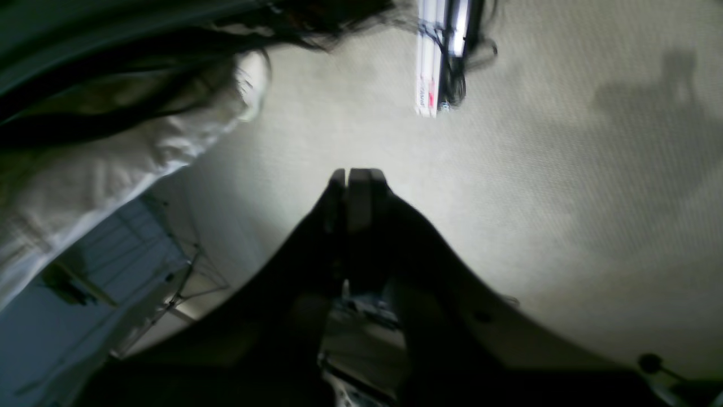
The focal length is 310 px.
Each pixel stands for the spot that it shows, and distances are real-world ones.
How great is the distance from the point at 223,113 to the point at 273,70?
0.549 feet

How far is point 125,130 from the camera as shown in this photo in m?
0.660

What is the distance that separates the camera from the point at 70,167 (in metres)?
0.602

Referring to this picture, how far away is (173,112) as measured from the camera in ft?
2.326

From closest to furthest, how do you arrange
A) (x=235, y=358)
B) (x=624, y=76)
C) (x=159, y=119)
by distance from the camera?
1. (x=235, y=358)
2. (x=624, y=76)
3. (x=159, y=119)

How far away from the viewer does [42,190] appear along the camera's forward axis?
581mm

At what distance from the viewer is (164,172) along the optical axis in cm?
70.7

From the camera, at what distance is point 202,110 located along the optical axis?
742 millimetres

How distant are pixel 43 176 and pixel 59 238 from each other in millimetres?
126

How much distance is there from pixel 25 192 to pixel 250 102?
476 millimetres

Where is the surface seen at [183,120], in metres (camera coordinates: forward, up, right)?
(0.717, 0.195, -0.415)

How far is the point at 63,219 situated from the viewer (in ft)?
1.983

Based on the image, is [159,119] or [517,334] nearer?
[517,334]

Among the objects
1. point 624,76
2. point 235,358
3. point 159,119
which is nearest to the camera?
point 235,358

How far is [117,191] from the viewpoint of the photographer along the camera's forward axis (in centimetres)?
65.1

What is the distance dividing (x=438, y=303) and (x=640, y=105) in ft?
1.842

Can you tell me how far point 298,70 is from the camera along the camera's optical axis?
0.697 meters

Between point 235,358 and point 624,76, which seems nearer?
point 235,358

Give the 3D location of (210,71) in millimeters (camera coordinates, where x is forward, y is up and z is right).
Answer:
(771, 331, -378)

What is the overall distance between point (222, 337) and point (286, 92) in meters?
0.772

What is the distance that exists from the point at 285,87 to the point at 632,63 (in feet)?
2.127

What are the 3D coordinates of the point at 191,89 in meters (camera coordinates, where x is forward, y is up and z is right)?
(0.742, 0.275, -0.412)
